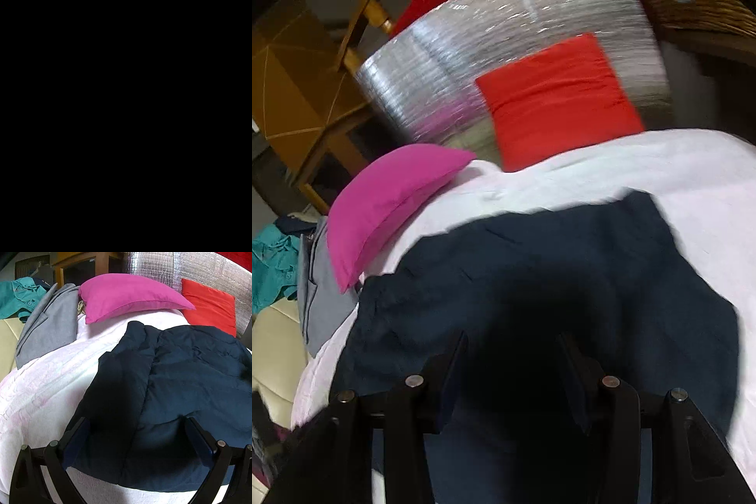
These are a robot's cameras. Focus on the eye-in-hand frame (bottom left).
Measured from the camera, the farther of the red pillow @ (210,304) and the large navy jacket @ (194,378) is the red pillow.
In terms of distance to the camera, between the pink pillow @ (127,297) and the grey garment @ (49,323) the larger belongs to the grey garment.
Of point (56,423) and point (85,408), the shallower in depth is point (85,408).
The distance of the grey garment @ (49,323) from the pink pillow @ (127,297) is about 0.288 meters.
